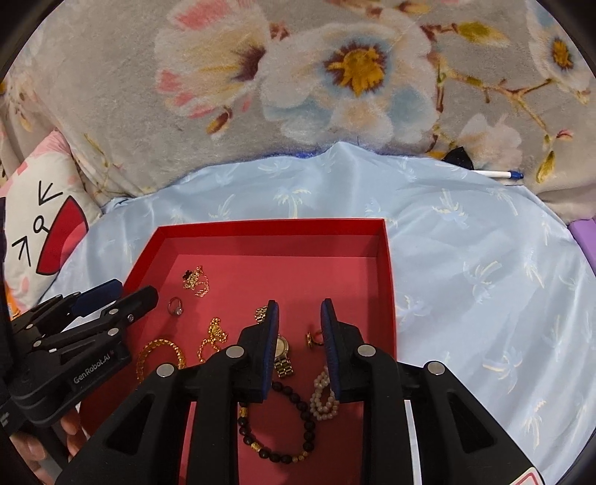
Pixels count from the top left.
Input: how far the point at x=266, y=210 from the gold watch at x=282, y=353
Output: ~6.0 inches
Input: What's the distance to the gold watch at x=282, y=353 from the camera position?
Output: ~6.5 inches
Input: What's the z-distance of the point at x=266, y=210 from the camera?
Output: ~9.9 inches
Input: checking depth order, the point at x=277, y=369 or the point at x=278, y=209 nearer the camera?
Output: The point at x=277, y=369
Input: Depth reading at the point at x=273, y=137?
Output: ~11.7 inches
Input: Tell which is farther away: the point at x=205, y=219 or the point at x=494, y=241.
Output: The point at x=205, y=219
